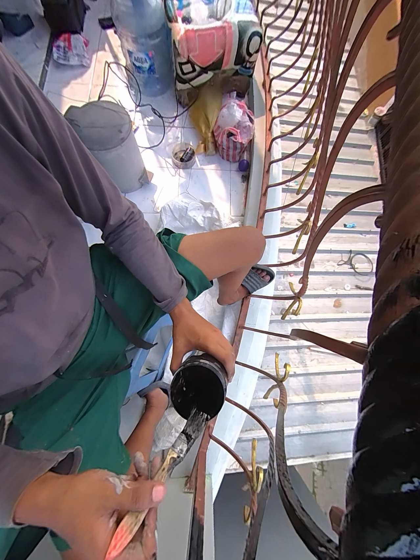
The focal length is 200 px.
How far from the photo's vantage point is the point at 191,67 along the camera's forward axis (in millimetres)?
1066

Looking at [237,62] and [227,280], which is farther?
[237,62]

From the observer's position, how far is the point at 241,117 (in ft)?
3.47

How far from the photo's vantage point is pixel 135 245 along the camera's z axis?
1.275ft

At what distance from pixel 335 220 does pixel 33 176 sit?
328 mm

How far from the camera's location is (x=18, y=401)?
1.194 ft

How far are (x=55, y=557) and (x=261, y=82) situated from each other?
2139mm

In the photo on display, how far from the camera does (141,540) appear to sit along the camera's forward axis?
0.662ft

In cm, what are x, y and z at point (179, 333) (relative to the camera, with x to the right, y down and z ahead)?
(-5.7, 10.1, 38.0)

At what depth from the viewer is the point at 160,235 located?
0.46 m

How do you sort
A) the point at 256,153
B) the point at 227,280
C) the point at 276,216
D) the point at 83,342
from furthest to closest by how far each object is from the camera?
the point at 256,153 > the point at 276,216 > the point at 227,280 > the point at 83,342

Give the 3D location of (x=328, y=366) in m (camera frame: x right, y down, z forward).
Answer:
(1.147, 0.844, 1.953)

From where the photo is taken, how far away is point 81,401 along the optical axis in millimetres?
398

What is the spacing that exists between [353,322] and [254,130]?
199.1 centimetres

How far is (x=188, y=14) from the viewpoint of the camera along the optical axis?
1.02 m

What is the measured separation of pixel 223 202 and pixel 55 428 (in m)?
1.11

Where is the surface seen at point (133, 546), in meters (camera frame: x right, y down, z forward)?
(-0.075, 0.261, 0.198)

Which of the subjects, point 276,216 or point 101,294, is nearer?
point 101,294

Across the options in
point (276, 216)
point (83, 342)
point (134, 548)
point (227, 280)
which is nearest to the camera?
point (134, 548)

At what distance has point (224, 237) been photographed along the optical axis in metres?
0.45

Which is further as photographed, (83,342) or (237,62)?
(237,62)

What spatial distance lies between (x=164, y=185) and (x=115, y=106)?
15.65 inches

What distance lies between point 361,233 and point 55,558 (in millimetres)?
3088
